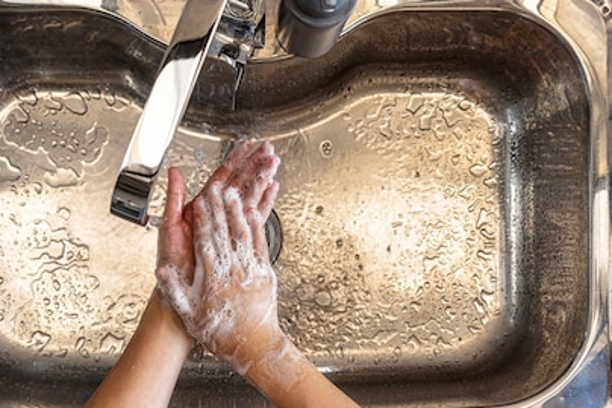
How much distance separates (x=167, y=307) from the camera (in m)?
0.75

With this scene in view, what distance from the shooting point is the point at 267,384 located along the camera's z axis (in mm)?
739

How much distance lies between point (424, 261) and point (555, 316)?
6.4 inches

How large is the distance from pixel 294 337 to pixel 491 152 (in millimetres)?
347

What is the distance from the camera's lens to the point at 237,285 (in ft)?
2.47

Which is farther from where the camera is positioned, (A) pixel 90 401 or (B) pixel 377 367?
(B) pixel 377 367

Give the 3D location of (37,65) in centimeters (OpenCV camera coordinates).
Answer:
(-34, -17, 81)

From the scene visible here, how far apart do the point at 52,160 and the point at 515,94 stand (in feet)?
1.95

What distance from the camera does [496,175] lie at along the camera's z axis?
2.88 ft

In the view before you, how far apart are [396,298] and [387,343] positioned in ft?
0.19

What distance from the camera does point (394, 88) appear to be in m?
0.87

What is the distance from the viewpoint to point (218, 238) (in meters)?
0.75

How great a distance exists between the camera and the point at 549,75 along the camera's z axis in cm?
82

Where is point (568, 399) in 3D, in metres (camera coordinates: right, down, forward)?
(0.29, 0.22, 0.76)

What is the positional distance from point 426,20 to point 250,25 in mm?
213

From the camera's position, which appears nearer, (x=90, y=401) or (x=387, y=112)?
(x=90, y=401)

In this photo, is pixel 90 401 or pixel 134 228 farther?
pixel 134 228

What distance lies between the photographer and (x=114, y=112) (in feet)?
2.77

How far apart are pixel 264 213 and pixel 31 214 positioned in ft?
1.00

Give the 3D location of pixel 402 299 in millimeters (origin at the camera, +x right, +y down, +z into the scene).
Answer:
(121, 122, 862)

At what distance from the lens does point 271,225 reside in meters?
0.85
